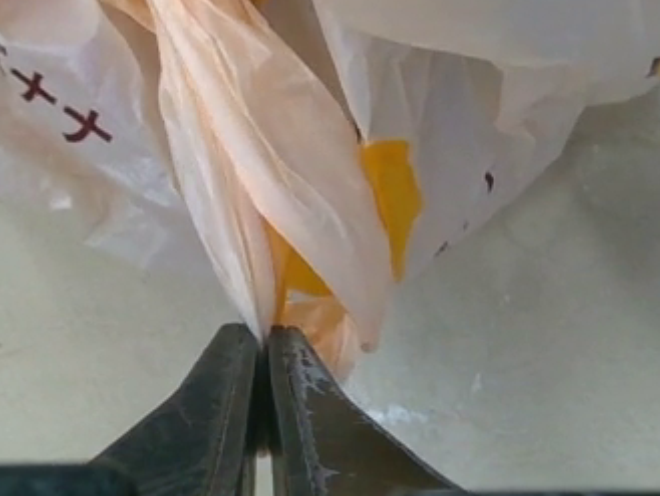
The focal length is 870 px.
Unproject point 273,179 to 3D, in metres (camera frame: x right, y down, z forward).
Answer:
(-0.009, -0.011, 0.133)

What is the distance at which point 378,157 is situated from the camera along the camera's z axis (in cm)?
14.6

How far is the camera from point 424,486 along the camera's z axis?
0.08 m

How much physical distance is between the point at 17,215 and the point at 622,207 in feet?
0.72

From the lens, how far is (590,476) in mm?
266

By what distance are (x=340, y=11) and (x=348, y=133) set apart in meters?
0.02

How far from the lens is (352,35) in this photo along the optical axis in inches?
5.58

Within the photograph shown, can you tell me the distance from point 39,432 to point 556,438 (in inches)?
7.49

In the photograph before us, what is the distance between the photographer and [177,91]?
136 millimetres

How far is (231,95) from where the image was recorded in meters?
0.13

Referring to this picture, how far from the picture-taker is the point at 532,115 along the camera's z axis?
184 mm

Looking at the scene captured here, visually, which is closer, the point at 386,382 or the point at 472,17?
the point at 472,17

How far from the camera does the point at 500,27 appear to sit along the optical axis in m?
0.14

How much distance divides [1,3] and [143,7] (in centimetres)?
2.5

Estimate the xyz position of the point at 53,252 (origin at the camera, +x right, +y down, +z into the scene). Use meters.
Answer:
(-0.106, 0.001, 0.327)

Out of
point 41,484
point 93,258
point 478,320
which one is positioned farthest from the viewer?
point 93,258

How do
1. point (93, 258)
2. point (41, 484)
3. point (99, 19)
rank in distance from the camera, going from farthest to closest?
point (93, 258) > point (99, 19) > point (41, 484)

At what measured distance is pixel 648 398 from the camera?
0.26 metres

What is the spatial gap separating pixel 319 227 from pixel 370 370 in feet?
0.52

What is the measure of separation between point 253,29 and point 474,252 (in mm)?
154

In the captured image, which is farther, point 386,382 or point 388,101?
point 386,382

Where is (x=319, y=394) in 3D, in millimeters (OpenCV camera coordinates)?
(-1, 18, 112)

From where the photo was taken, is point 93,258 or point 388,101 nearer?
point 388,101
